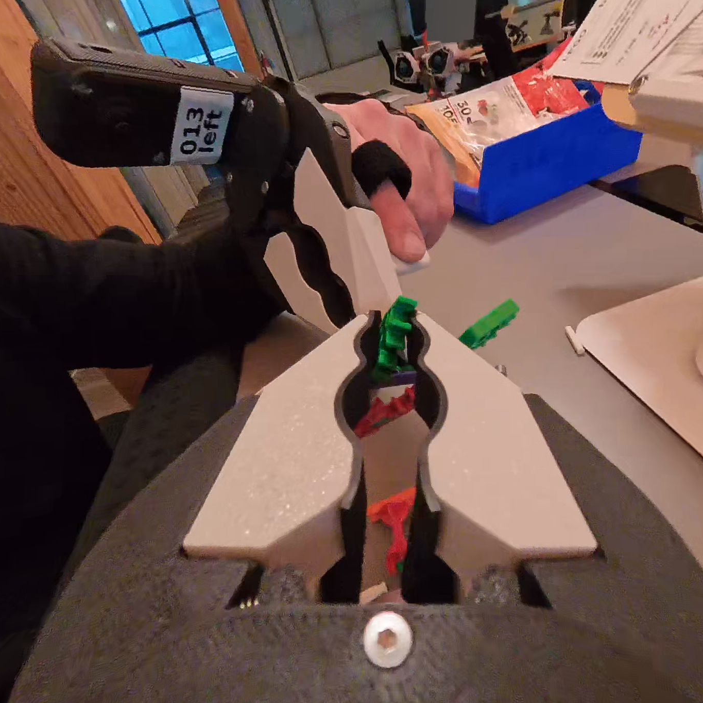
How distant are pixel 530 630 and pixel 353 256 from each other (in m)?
0.14

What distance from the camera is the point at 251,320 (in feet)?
1.53

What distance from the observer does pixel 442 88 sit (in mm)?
767

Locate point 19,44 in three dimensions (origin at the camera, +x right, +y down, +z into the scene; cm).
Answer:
(-45.3, -42.8, 63.2)

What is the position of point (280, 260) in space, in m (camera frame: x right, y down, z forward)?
(-0.033, -0.045, 0.210)

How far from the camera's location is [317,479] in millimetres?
75

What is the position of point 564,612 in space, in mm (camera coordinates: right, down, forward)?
(29, 35, 53)

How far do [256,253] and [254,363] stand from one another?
23.7 centimetres

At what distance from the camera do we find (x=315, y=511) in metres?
0.07

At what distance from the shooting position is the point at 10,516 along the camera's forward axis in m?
0.33

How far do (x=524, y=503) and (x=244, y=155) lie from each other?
0.21 metres

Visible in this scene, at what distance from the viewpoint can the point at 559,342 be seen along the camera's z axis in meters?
0.34

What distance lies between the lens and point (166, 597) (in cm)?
6.0

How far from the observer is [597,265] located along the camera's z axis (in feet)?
1.33

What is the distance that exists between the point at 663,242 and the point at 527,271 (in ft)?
0.46

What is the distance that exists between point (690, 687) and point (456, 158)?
63.9 centimetres

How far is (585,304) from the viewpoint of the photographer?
1.198 feet
